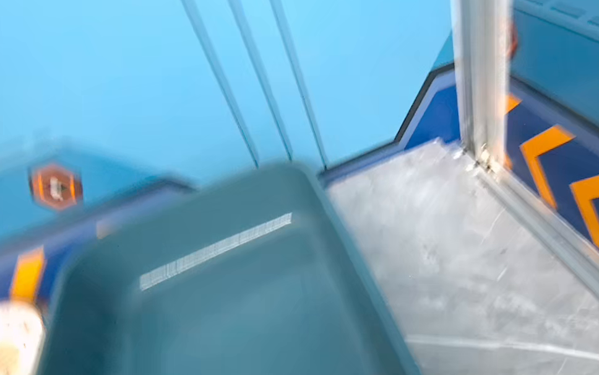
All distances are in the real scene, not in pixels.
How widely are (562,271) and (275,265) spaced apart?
26.7 centimetres

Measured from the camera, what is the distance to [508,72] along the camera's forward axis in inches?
17.35

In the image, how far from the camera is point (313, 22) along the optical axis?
42.8 cm

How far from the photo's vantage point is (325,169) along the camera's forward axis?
1.684 feet

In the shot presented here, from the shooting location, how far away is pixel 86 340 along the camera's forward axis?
39.1cm

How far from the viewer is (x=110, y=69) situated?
41.8 cm

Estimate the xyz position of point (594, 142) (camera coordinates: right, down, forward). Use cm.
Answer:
(26.2, -3.8, 33.9)

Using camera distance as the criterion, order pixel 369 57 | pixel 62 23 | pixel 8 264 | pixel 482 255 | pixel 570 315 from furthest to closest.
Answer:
pixel 8 264
pixel 369 57
pixel 62 23
pixel 482 255
pixel 570 315

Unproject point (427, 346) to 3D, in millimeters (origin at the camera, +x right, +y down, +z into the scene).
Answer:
(102, 119, 309)

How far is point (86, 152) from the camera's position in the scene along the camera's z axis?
44.9cm

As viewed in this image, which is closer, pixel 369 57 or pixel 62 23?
pixel 62 23

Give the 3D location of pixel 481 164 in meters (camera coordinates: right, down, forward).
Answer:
(0.231, -0.027, 0.504)

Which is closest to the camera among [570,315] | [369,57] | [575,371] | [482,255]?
[575,371]

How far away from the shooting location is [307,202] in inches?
17.18

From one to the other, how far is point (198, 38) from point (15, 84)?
0.509 feet

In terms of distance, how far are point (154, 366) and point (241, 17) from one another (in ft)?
1.00

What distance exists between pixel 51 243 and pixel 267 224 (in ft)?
0.75

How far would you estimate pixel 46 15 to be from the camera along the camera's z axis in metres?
0.39

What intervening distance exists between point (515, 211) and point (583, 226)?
0.260 ft

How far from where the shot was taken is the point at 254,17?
0.42 m

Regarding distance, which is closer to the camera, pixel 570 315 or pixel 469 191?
pixel 570 315

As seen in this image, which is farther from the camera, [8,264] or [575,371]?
[8,264]

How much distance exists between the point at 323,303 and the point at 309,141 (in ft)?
0.62
